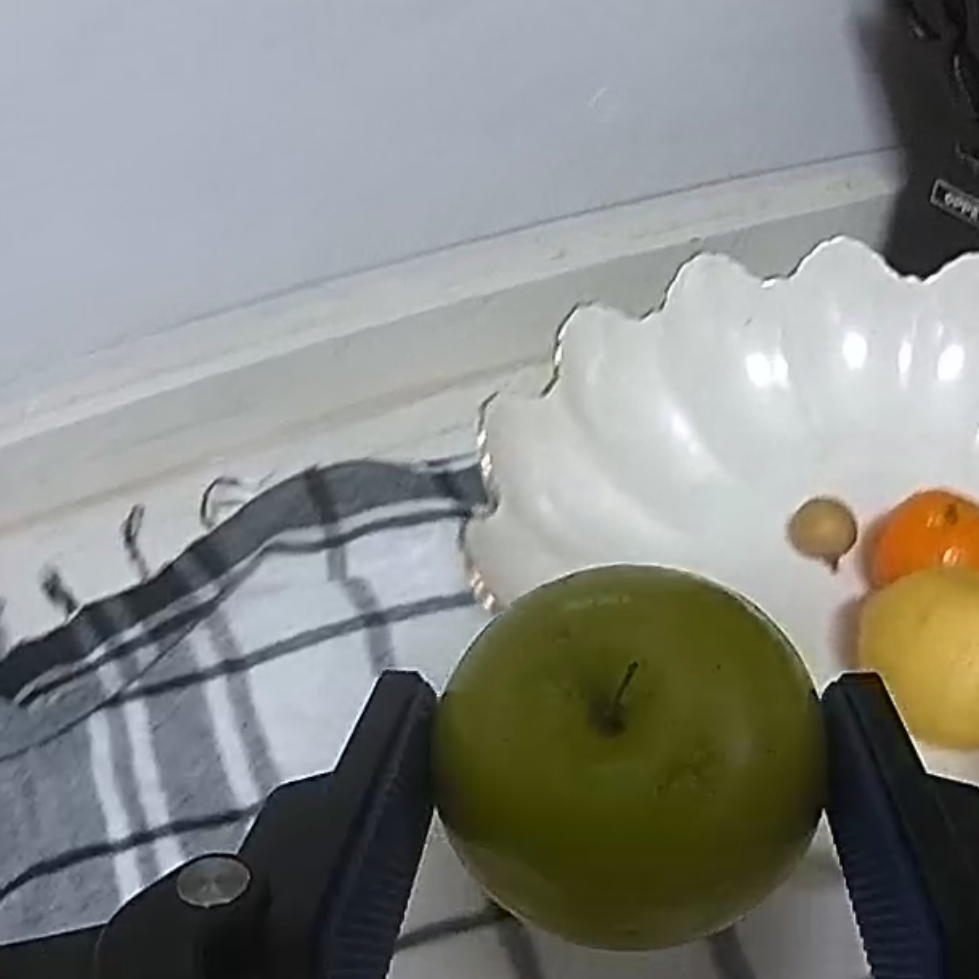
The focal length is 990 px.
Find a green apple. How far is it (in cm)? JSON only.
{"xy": [631, 756], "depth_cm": 10.0}
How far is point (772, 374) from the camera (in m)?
0.40
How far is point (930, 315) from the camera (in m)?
0.40
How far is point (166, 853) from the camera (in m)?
0.27
